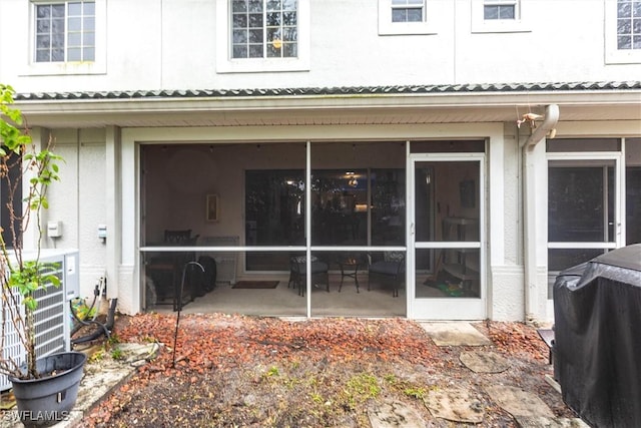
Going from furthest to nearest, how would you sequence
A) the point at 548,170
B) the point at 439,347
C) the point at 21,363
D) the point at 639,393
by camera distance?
the point at 548,170, the point at 439,347, the point at 21,363, the point at 639,393

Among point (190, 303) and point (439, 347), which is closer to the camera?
point (439, 347)

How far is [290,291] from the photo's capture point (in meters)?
5.46

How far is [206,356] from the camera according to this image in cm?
367

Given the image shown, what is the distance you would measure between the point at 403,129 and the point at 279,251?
256 cm

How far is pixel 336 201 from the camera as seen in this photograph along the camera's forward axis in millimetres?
5246

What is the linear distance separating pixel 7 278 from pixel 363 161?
430 cm

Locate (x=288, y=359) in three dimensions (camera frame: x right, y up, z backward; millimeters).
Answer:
(-344, -1586, -3619)

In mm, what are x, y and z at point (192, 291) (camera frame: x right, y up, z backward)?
(-2150, -1299, -5582)

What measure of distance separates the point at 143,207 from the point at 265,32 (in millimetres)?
3435

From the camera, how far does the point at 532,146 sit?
4.57 metres

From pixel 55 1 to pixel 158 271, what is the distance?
4778 millimetres

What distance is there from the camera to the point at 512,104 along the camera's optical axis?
4.11 meters

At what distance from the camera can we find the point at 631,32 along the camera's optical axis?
5113 millimetres

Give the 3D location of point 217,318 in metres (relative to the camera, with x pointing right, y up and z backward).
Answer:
(-1.53, -1.55, -4.93)

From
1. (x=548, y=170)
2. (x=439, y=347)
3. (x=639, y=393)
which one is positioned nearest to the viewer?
(x=639, y=393)

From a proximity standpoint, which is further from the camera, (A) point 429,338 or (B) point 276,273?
(B) point 276,273

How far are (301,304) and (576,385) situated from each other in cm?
354

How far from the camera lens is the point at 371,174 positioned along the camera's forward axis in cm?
514

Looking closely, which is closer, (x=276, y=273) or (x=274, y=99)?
(x=274, y=99)

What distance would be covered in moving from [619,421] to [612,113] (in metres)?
4.01

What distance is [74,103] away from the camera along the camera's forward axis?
13.9ft

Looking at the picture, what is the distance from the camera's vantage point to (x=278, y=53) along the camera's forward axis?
540cm
